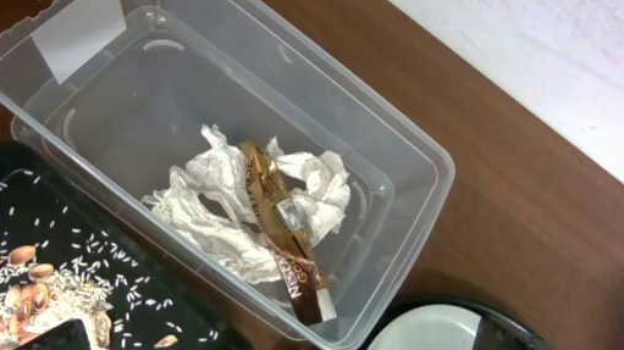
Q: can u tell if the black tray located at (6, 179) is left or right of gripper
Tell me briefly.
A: That's left.
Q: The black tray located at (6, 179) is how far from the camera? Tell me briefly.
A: It's 12.9 inches away.
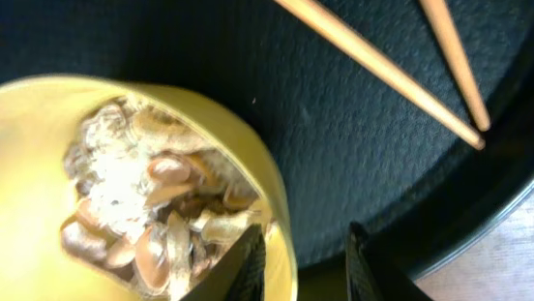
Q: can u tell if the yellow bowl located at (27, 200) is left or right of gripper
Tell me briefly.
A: That's left.
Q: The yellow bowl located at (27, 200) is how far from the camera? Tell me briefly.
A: It's 4.9 inches away.
